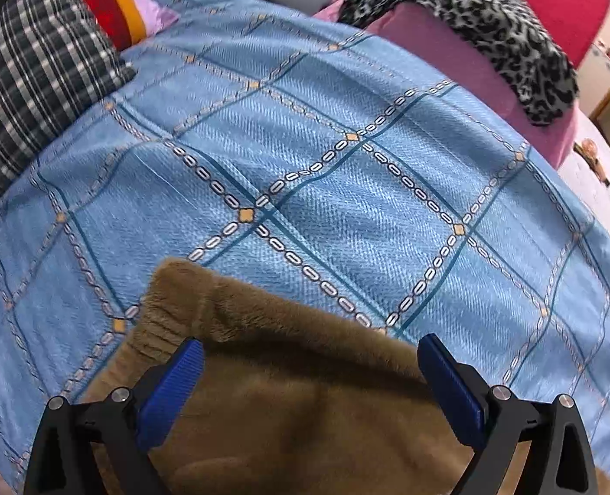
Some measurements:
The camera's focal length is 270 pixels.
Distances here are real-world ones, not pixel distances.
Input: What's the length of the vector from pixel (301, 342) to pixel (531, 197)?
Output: approximately 289 millimetres
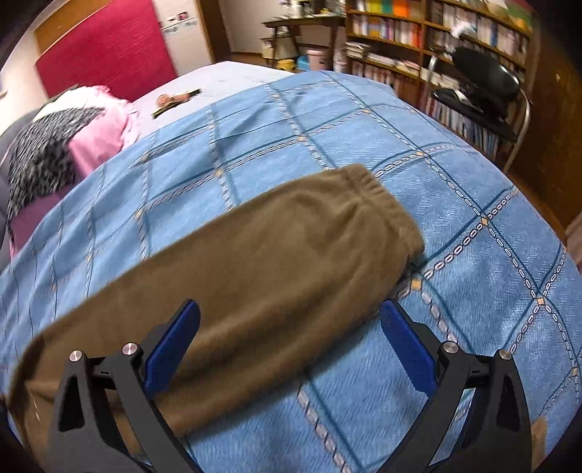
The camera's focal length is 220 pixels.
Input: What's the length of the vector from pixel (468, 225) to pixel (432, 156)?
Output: approximately 118 millimetres
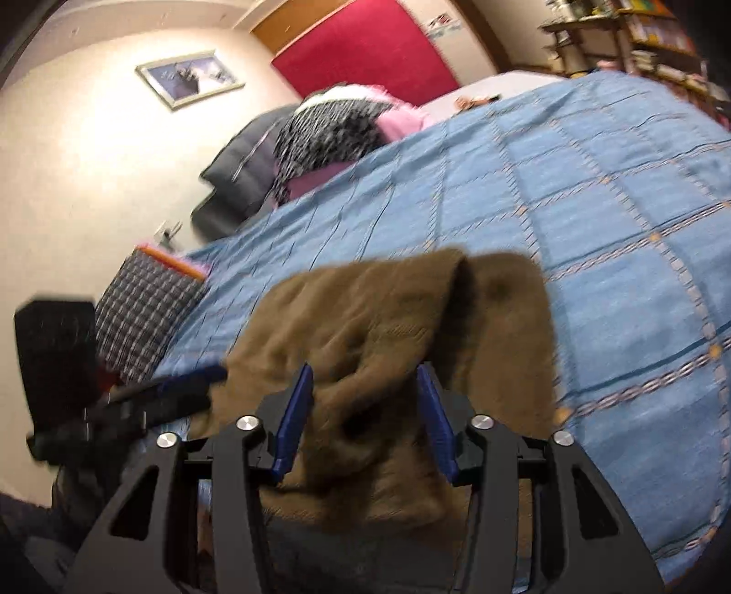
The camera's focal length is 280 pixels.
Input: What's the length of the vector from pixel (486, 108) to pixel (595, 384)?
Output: approximately 684 millimetres
